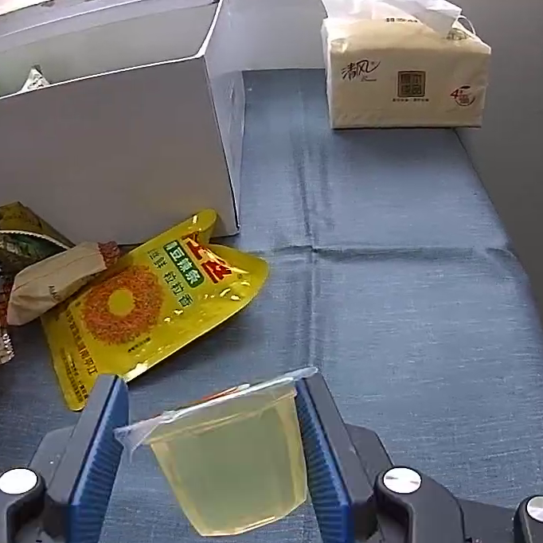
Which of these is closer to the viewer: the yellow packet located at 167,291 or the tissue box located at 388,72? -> Looks like the yellow packet.
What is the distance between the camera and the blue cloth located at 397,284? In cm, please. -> That's 25.8 cm.
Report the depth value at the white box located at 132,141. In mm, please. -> It's roughly 271 mm from the lens.
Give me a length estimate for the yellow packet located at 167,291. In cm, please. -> Roughly 11.9 cm.
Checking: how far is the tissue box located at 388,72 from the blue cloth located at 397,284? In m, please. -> Roughly 0.186 m.
